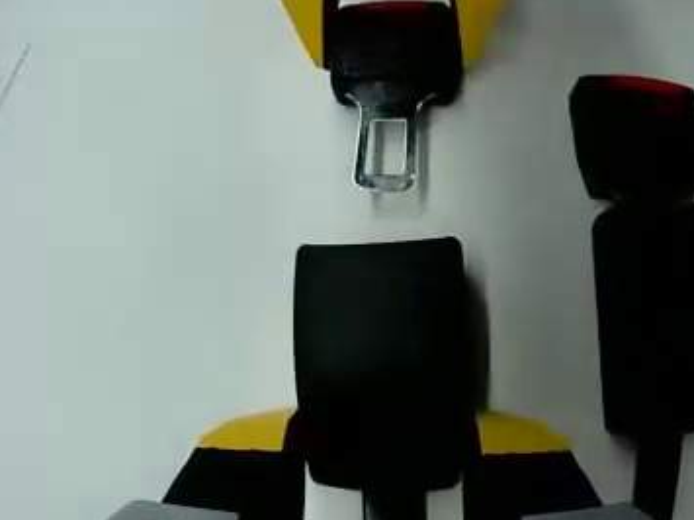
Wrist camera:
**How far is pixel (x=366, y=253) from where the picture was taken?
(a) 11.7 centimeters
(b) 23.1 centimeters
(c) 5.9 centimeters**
a

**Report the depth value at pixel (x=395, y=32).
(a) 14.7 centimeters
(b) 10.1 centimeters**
a

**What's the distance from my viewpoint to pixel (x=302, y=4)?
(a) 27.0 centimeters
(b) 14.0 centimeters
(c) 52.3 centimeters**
b

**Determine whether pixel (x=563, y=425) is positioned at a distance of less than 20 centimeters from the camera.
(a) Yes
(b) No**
a

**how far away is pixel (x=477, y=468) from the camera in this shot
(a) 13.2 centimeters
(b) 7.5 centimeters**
b

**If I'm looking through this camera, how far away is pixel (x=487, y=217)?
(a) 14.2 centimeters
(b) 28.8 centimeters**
a

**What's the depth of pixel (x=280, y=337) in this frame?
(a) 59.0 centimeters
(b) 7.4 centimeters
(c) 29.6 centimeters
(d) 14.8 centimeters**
d

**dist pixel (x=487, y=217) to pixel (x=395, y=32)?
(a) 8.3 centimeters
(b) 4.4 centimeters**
a

